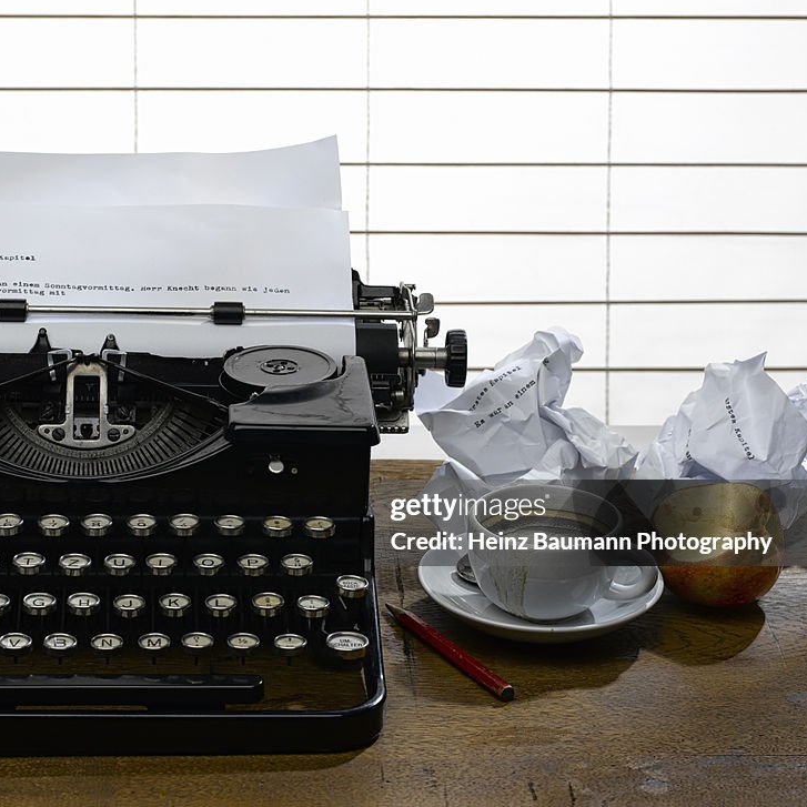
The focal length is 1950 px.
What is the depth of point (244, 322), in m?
1.012
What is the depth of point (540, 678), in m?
0.865
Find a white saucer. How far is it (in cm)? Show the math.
Position in the image: (514, 625)
Opposite edges: (421, 586), (644, 614)
Apparent size = √((644 − 421)² + (614 − 586)²) = 225 px
Physical size ≈ 10.2 cm
Depth = focal length × physical size ÷ apparent size = 1950 × 10.2 ÷ 225 = 88.4 cm
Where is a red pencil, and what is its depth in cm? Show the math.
Position in the image: (453, 654)
Opposite edges: (386, 604), (513, 697)
Apparent size = √((513 − 386)² + (697 − 604)²) = 157 px
Physical size ≈ 7.1 cm
Depth = focal length × physical size ÷ apparent size = 1950 × 7.1 ÷ 157 = 88.2 cm
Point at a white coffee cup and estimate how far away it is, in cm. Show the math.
Position in the image: (550, 567)
Opposite edges: (467, 531), (656, 578)
Apparent size = √((656 − 467)² + (578 − 531)²) = 195 px
Physical size ≈ 8.7 cm
Depth = focal length × physical size ÷ apparent size = 1950 × 8.7 ÷ 195 = 87.0 cm
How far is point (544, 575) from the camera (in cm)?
86.1
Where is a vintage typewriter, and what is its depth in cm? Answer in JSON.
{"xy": [90, 534], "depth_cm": 86.2}
